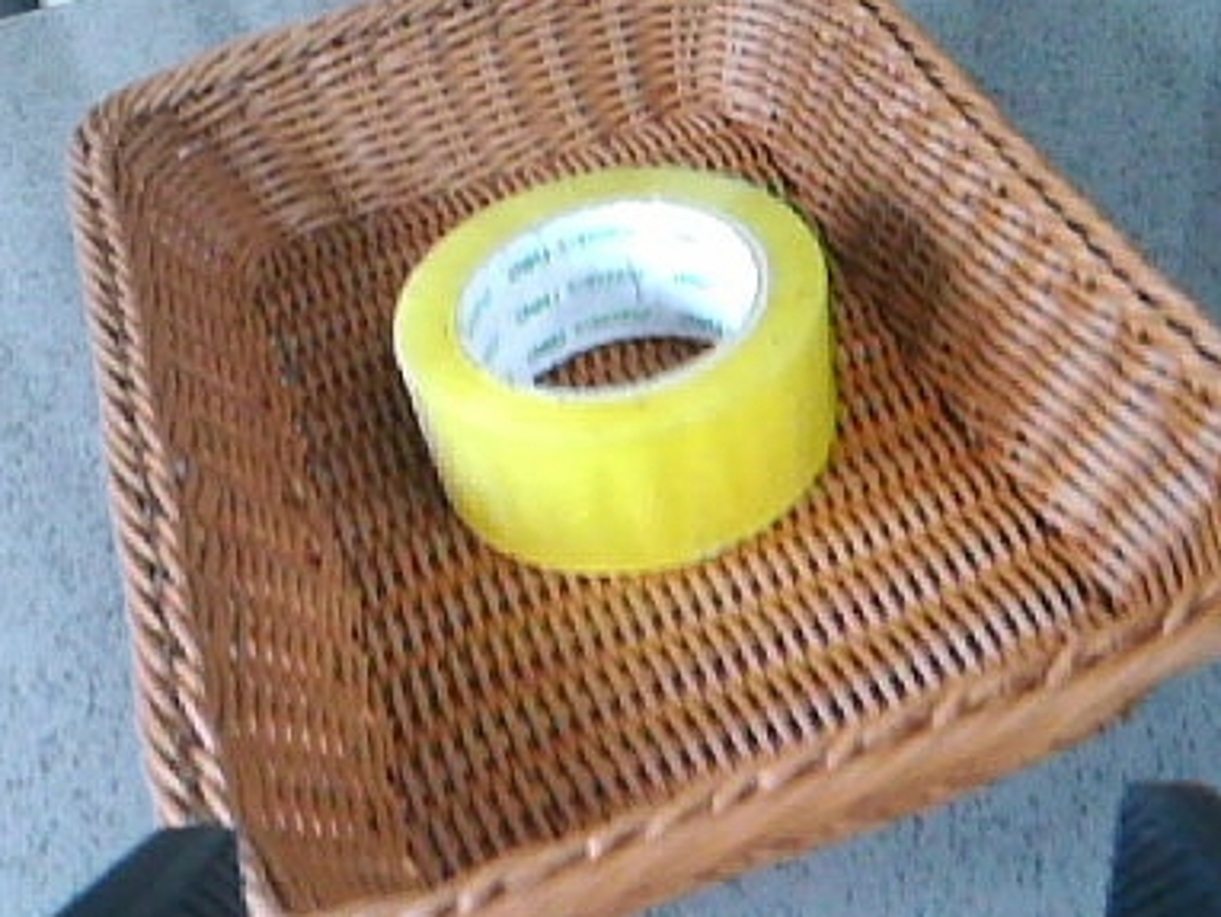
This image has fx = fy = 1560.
camera depth of the brown wicker basket at (471, 752):
36 cm
the tape at (656, 471) distance from lens:
37 cm
distance between the brown wicker basket at (471, 752) and the tape at (656, 471):
8 cm
breadth of the tape at (656, 471):
10 cm
